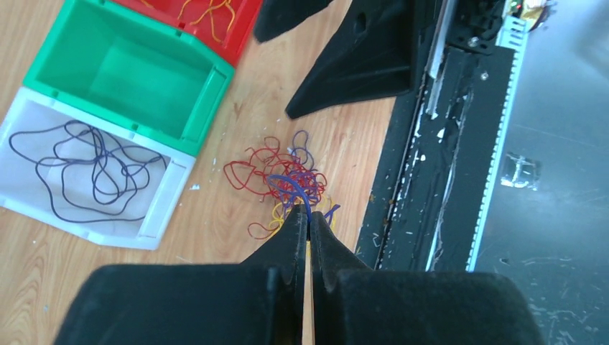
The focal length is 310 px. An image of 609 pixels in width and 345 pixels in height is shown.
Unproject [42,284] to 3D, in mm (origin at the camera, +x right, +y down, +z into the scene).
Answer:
(-334, 136, 381)

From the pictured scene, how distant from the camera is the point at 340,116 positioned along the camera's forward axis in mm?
425

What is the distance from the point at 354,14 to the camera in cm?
14.3

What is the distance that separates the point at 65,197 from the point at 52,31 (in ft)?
0.608

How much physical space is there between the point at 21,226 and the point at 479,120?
0.620 m

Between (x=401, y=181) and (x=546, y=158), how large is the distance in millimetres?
217

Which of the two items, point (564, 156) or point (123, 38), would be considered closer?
point (123, 38)

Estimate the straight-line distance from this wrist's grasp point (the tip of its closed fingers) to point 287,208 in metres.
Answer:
0.266

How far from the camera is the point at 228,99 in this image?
414 millimetres

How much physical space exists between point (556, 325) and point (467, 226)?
18.5cm

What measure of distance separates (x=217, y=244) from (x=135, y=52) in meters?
0.275

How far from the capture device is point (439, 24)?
0.444 meters

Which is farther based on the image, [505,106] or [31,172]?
[505,106]

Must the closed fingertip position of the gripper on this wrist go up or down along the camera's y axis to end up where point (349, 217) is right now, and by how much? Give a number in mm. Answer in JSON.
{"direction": "down", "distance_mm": 38}

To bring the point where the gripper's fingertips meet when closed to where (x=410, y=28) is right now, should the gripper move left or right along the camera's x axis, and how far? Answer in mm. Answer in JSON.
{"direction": "right", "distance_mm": 48}

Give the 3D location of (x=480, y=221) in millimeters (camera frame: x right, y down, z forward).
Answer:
(236, 64, 427)

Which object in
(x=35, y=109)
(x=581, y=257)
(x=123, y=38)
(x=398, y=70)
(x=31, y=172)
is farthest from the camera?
(x=581, y=257)

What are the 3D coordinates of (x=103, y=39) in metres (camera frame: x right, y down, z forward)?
(-0.260, -0.171, 0.386)

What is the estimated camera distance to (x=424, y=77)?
1.444 feet

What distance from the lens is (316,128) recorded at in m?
0.421

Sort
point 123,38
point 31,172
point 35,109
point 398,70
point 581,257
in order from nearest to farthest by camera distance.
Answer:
point 398,70, point 35,109, point 31,172, point 123,38, point 581,257

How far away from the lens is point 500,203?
1.415 feet

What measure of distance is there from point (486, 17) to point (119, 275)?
54.2 cm

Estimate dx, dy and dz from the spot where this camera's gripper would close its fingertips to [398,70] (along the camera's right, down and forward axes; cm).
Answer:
(5.2, -7.9, 2.8)

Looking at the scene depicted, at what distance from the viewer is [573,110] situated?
17.72 inches

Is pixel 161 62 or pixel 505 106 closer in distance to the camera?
pixel 161 62

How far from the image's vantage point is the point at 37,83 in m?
0.318
